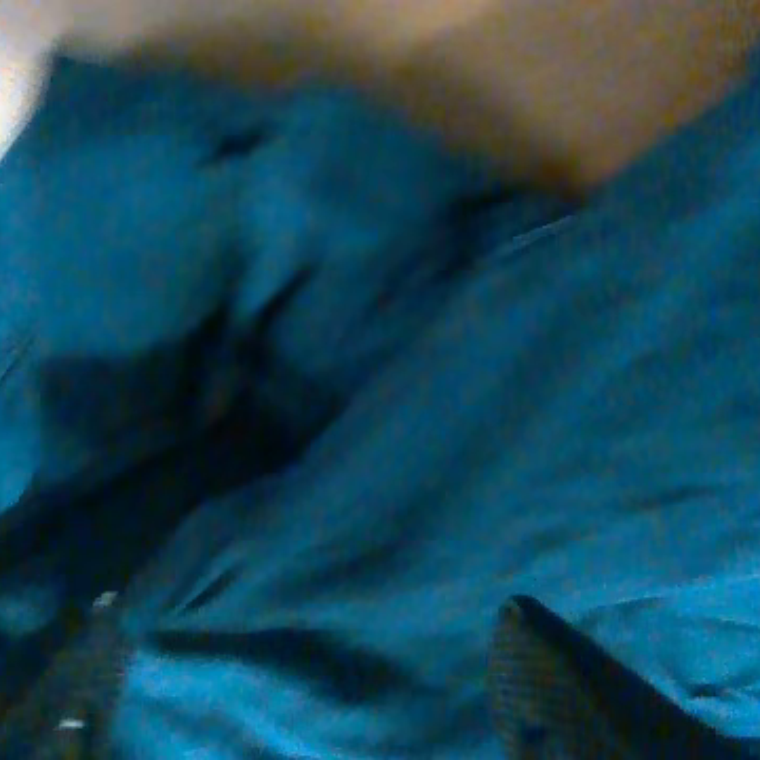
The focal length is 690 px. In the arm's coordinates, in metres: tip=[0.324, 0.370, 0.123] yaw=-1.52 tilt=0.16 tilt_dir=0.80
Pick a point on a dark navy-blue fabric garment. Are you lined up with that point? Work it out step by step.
Dark navy-blue fabric garment: pixel (617, 408)
Where the gripper would land: (345, 401)
Gap right in the image ≈ 0.069 m
Gap up in the image ≈ 0.002 m
Image right, in the arm's axes = (cos(yaw), sin(yaw)) = (cos(-1.52), sin(-1.52)) = (0.051, -0.999)
Image up, in the arm's axes = (-sin(yaw), cos(yaw)) = (0.999, 0.051)
Move = gap right · image right + gap up · image up = 0.069 · (0.051, -0.999) + 0.002 · (0.999, 0.051) = (0.006, -0.069) m
Goal = tip + move = (0.324, 0.370) + (0.006, -0.069) = (0.330, 0.301) m
Distance to move = √(0.006² + (-0.069)²) = 0.069 m
Lined up (within 0.02 m)? 0.069 ≥ 0.02, so no
